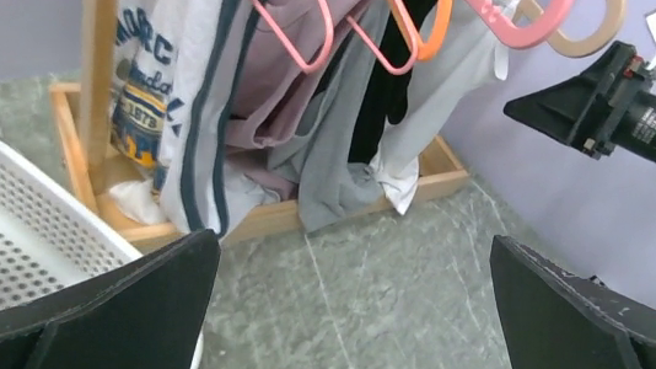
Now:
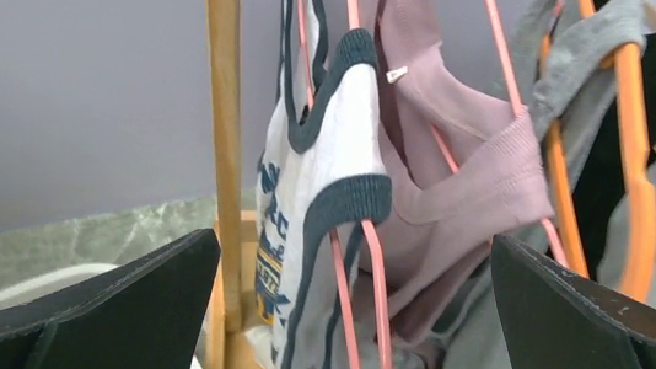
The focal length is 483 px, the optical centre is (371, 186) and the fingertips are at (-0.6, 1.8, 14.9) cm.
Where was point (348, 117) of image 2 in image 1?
out of view
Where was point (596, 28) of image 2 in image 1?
out of view
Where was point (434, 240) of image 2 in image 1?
[303, 31]
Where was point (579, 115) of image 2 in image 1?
out of view
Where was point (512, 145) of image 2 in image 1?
out of view
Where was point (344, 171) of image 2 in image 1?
out of view
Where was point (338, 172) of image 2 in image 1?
out of view
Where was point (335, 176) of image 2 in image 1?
out of view
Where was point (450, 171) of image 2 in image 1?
out of view
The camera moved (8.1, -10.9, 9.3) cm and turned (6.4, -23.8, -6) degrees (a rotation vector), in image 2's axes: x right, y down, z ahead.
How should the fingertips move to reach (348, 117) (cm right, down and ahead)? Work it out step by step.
Same point in image 1: out of view, so can't triangulate
Depth by eye ~ 17.9 cm
Right of the camera = (x - centre x) * depth / focal length = (348 - 371) * 17.9 / 483 = -0.9 cm
Down from the camera = (y - centre y) * depth / focal length = (117 - 186) * 17.9 / 483 = -2.6 cm
Offset = (right, down, depth) - fingertips = (-0.9, -2.6, 17.9) - (-0.6, 1.8, 14.9) = (-0.3, -4.4, 3.0) cm
If I closed now, would that point be between the fingertips? no
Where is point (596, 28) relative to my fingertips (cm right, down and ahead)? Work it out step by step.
Same point in image 1: out of view, so can't triangulate
Depth by eye ~ 23.8 cm
Right of the camera = (x - centre x) * depth / focal length = (596 - 371) * 23.8 / 483 = 11.1 cm
Down from the camera = (y - centre y) * depth / focal length = (28 - 186) * 23.8 / 483 = -7.8 cm
Offset = (right, down, depth) - fingertips = (11.1, -7.8, 23.8) - (-0.6, 1.8, 14.9) = (11.7, -9.6, 8.9) cm
If I closed now, would that point be between the fingertips? no
